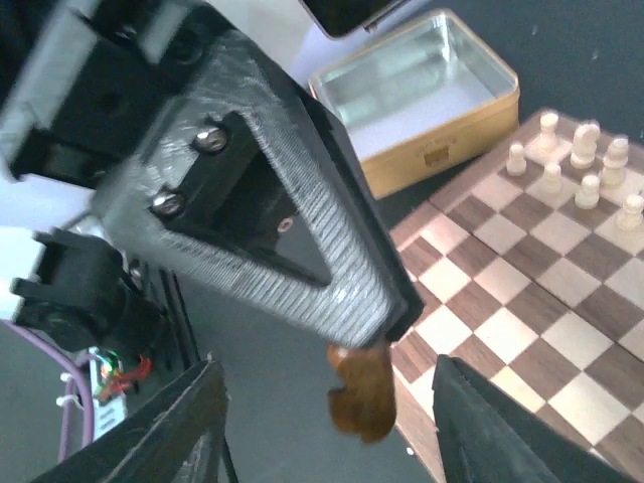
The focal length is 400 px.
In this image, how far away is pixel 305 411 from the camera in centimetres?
32.6

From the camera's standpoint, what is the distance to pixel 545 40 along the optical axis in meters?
0.445

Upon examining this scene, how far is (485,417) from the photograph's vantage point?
0.213 feet

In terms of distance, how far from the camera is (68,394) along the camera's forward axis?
1.435 feet

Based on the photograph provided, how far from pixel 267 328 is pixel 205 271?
0.298 metres

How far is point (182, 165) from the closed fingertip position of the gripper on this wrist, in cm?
6.5

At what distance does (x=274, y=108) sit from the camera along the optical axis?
0.301 feet

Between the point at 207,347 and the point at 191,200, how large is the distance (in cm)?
32.7

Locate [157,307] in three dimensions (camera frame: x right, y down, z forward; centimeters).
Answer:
(-17.5, 7.1, 42.9)

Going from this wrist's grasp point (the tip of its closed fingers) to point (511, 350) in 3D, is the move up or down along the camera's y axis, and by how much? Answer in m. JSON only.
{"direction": "down", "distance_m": 0.040}

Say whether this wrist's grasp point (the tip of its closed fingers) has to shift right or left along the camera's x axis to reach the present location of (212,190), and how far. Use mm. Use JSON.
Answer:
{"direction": "left", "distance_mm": 32}

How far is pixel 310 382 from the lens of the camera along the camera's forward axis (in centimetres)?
33.8

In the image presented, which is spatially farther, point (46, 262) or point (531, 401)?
point (46, 262)

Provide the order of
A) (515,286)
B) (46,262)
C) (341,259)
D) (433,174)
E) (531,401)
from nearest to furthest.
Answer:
1. (341,259)
2. (531,401)
3. (515,286)
4. (46,262)
5. (433,174)

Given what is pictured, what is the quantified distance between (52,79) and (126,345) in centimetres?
34.7

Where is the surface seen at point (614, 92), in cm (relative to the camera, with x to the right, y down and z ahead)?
(28.4, -14.4, 37.3)

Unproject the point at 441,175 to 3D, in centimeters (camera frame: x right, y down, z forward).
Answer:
(12.6, -6.9, 40.2)

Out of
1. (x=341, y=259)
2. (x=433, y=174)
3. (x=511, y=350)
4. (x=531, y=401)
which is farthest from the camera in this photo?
(x=433, y=174)

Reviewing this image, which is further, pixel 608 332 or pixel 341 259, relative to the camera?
pixel 608 332

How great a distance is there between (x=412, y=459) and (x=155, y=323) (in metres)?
0.279

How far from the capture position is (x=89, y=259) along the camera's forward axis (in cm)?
34.1

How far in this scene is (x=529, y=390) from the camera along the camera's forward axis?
25.0 cm

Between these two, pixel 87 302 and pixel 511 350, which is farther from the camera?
pixel 87 302

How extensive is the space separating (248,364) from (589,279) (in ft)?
0.945

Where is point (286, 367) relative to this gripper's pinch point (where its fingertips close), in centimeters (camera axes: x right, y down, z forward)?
(-3.1, 7.9, 25.9)

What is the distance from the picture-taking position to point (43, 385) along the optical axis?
0.468m

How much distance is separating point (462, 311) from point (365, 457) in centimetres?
13.0
